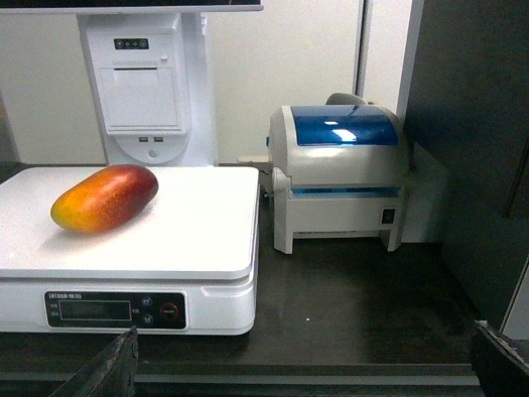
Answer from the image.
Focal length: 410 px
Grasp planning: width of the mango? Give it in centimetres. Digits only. 5.6
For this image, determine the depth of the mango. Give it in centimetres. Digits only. 40.8
